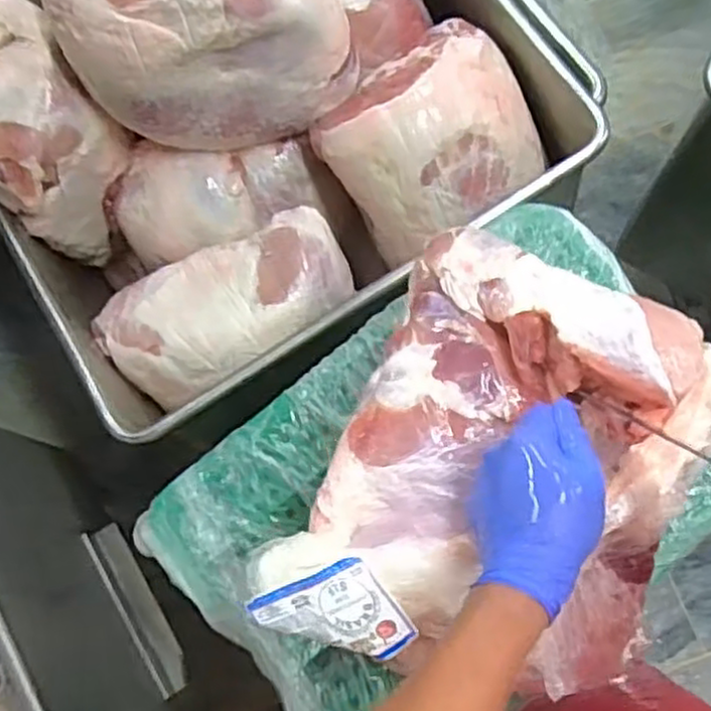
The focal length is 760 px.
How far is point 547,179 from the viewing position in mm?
864

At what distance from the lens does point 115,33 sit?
2.687 feet

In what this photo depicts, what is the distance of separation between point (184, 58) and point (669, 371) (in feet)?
1.912

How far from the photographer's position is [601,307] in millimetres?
561

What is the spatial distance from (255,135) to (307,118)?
0.066 m

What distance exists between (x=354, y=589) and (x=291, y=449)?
23.9 cm

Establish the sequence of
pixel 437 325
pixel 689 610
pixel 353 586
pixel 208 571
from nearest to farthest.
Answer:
pixel 353 586, pixel 437 325, pixel 208 571, pixel 689 610

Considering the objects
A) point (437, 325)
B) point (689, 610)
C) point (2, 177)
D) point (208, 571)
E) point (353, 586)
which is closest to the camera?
point (353, 586)

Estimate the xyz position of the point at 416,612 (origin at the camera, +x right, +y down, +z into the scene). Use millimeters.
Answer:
(42, 179, 515)

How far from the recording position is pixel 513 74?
0.925m

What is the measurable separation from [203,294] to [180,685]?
57.2 centimetres

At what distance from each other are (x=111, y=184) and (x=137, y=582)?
1.848 ft

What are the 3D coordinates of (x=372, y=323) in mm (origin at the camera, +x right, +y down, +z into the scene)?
(17, -31, 763)

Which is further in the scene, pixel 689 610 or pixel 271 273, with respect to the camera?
pixel 689 610

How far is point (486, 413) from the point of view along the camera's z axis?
0.549m

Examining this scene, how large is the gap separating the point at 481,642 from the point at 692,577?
3.560 ft

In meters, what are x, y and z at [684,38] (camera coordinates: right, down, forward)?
(0.699, -0.670, 1.613)

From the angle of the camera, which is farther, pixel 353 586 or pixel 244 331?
pixel 244 331

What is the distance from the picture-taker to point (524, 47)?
91.0 centimetres

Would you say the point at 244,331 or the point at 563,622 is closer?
the point at 563,622

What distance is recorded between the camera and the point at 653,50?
1.634 metres

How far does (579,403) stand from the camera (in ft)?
1.796

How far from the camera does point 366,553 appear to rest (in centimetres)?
50.5
